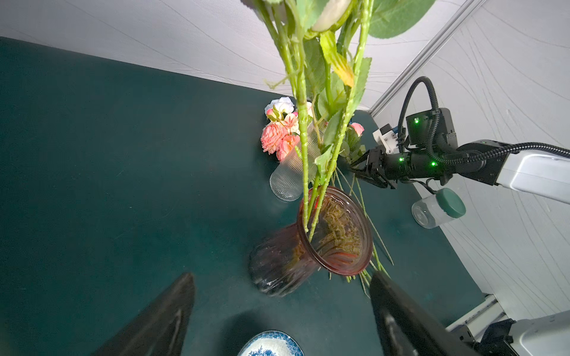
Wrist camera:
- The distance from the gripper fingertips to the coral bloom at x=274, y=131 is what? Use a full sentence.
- Measured at the fingertips, my distance to the coral bloom at x=274, y=131 is 40.6 cm.
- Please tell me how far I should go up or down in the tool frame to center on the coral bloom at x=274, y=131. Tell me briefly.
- You'd move 4.4 cm down.
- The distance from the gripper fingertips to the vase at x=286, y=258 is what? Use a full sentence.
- Measured at the fingertips, my distance to the vase at x=286, y=258 is 18.6 cm.
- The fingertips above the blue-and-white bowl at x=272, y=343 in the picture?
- Yes.
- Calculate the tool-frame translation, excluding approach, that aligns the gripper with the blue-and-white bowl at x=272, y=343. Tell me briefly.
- It's 1.5 cm left and 25.5 cm down.
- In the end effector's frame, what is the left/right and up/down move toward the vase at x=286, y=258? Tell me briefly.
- You'd move 0.5 cm right and 13.2 cm down.
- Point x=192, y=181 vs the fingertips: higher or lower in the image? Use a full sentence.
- In the image, point x=192, y=181 appears higher than the fingertips.
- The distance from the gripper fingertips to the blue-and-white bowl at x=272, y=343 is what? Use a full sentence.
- Measured at the fingertips, my distance to the blue-and-white bowl at x=272, y=343 is 27.2 cm.
